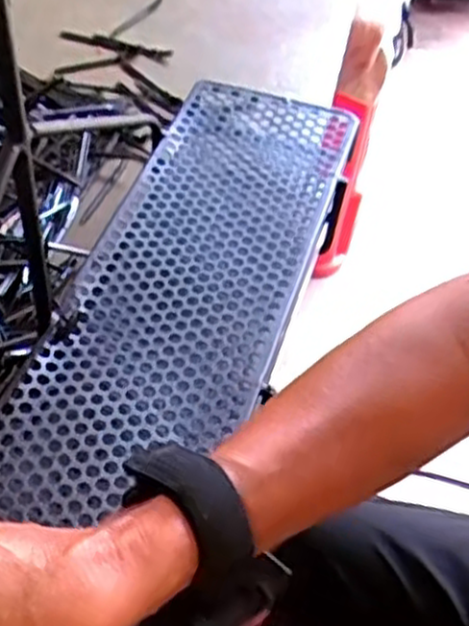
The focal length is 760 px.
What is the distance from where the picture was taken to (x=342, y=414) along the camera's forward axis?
0.308 m

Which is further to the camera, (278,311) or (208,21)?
(208,21)

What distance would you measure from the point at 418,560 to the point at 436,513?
0.175 feet

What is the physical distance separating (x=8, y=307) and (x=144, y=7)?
43.8 centimetres

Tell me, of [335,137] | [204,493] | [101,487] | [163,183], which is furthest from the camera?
[335,137]

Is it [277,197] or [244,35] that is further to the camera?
[244,35]

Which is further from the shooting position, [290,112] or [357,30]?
[357,30]

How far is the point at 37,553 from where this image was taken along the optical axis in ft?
0.810

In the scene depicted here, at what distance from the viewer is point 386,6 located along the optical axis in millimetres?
1116

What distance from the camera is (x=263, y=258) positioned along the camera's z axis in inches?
21.01

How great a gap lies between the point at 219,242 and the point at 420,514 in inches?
9.65

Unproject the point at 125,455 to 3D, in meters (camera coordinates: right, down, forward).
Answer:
(-0.062, 0.081, 0.422)

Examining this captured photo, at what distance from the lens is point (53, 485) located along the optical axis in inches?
15.70

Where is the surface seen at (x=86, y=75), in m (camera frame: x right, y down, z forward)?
(-0.149, -0.236, 0.772)

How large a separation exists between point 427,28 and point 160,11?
1.116 meters

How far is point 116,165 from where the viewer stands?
69.9 cm

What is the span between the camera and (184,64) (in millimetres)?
798

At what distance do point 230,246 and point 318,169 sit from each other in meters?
0.119

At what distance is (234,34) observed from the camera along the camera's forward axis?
831 millimetres

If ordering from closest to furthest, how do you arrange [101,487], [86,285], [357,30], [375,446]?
[375,446] → [101,487] → [86,285] → [357,30]

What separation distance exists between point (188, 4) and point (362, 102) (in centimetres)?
40.0

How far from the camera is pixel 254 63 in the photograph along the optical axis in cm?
81.5

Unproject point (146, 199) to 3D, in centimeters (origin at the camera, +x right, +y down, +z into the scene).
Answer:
(-6.5, -8.3, 56.4)
